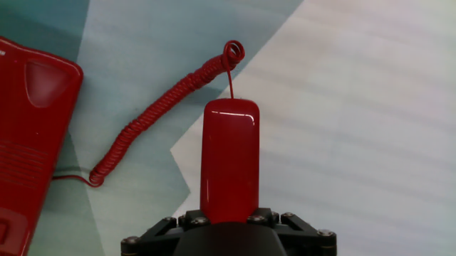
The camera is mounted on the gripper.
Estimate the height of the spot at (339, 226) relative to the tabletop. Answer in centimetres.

0.0

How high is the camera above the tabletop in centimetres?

32.4

